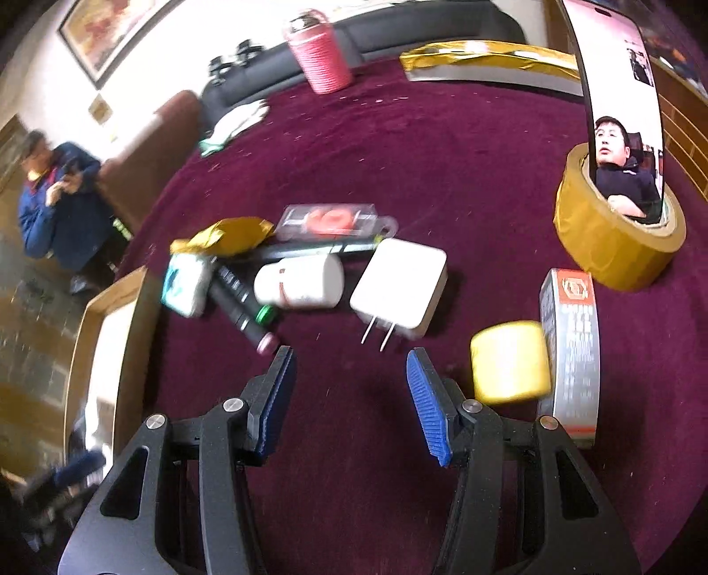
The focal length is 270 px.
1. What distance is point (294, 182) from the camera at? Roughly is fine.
29 centimetres, roughly.
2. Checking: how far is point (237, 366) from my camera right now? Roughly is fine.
Roughly 19 centimetres.
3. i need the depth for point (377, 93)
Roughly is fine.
It's about 35 centimetres away.
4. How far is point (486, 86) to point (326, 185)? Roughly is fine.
29 centimetres
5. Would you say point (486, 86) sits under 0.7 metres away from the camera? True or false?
True
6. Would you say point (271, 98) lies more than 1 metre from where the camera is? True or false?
False
